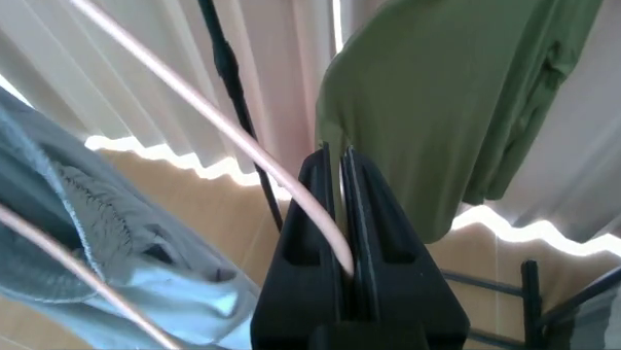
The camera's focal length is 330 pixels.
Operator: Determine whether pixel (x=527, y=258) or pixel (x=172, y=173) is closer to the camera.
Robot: pixel (x=527, y=258)
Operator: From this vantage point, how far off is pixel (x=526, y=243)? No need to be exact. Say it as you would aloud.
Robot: one hundred eight centimetres
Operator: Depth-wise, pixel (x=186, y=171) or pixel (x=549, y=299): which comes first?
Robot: pixel (x=549, y=299)
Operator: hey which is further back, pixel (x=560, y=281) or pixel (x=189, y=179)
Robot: pixel (x=189, y=179)
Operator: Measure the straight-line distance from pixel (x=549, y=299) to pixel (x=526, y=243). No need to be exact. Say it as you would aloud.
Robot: seventeen centimetres
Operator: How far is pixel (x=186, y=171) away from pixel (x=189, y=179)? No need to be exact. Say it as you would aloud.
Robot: four centimetres
